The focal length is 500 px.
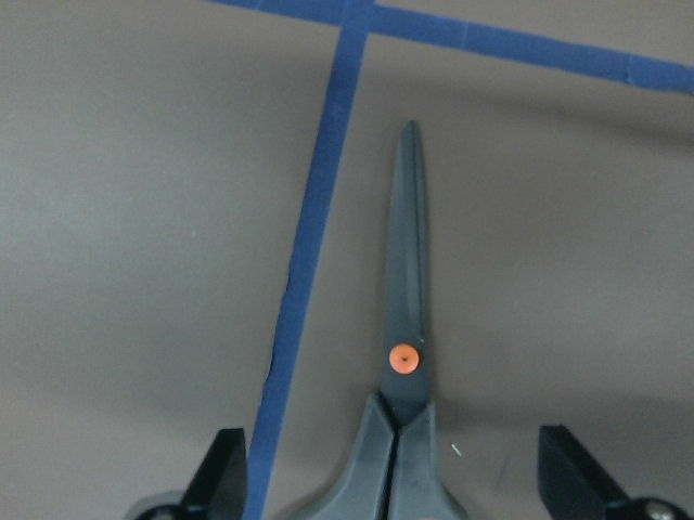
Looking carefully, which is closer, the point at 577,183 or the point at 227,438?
the point at 227,438

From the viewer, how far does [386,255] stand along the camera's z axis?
7.01 inches

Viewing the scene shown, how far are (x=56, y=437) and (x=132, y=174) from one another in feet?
0.356

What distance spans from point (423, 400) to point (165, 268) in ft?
0.350

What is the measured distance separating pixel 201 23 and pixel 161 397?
140 millimetres

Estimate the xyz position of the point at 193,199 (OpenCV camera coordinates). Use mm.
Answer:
(-59, -22, 186)

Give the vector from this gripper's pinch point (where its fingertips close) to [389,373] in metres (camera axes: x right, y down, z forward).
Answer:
(0.002, -0.018, 0.017)

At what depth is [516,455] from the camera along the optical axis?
177mm

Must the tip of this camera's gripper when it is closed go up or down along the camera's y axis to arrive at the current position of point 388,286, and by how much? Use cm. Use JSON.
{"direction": "up", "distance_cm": 4.9}

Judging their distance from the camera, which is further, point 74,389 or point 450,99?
point 74,389

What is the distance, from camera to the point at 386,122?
176mm

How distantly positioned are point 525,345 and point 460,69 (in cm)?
9.8

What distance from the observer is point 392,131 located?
0.576 ft

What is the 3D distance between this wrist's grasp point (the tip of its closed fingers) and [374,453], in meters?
0.022

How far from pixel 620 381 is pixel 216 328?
0.475ft

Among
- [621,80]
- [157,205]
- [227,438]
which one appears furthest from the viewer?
[157,205]

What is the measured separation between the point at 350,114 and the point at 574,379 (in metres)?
0.121

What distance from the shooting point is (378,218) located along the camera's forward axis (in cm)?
17.8

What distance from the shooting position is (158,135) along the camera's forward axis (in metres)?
0.186

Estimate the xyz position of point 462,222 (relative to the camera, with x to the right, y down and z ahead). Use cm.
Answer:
(3.9, -1.3, 17.5)

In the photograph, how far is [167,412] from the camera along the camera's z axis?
0.192 metres

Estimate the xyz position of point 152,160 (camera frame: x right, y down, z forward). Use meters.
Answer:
(-0.074, -0.037, 0.186)

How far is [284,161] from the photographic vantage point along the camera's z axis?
181mm

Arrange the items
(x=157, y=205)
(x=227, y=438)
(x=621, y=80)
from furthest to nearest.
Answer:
(x=157, y=205) > (x=621, y=80) > (x=227, y=438)

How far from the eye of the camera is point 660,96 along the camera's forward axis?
16.5 cm

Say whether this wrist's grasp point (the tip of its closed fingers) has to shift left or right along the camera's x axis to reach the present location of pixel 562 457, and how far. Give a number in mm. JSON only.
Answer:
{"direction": "right", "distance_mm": 43}

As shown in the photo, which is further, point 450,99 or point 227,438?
point 450,99
